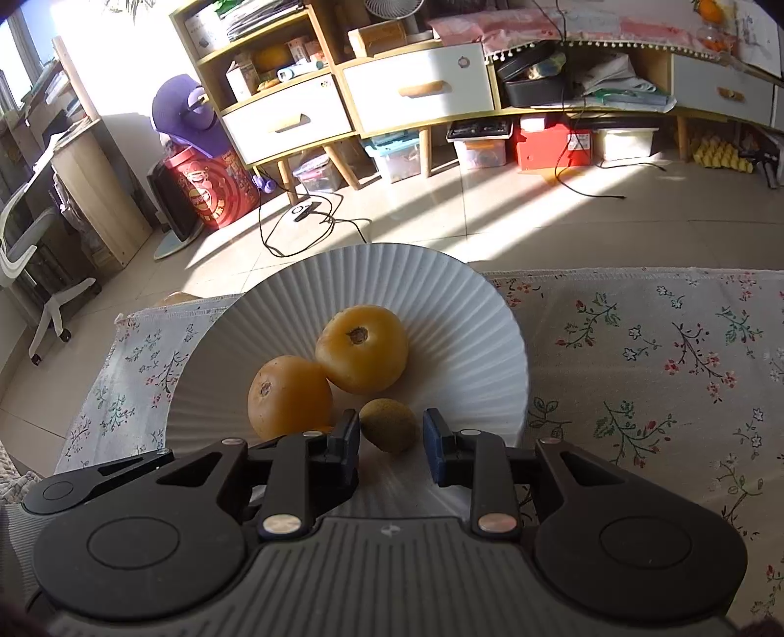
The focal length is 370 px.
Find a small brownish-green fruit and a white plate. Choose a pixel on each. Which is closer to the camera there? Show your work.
Small brownish-green fruit: at (388, 424), depth: about 14.5 cm
White plate: at (441, 294), depth: about 20.7 cm
Comparison: 14.5 < 20.7
Closer to the camera: small brownish-green fruit
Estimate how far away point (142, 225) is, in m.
1.47
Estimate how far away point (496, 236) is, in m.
0.77
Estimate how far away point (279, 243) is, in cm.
100.1
